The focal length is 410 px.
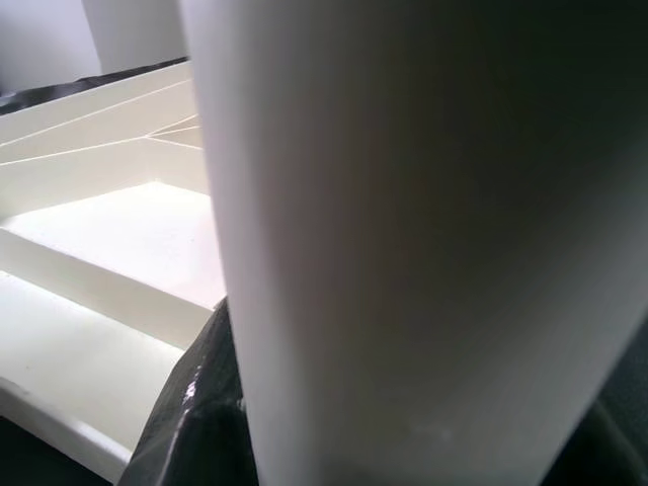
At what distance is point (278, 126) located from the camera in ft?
0.159

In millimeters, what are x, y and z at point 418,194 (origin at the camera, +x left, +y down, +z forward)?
(-11, -5, 47)

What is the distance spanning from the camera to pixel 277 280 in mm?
56

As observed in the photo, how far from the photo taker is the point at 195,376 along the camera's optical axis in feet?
0.206

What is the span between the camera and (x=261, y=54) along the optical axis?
0.046 meters

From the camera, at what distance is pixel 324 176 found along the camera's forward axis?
0.048 m

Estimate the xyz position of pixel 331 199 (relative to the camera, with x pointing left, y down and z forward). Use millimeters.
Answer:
(-1, -4, 49)

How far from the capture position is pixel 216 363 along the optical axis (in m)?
0.064

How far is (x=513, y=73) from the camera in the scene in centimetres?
4.2

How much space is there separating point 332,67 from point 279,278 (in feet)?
0.091

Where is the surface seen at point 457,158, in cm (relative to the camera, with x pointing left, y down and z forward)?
(-1.5, -0.9, 4.5)

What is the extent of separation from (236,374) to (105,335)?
0.422 ft

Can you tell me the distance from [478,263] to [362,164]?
0.061ft

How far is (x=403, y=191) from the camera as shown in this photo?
47 mm

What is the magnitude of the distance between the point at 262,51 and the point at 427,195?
2.5cm

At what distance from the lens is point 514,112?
0.044 metres
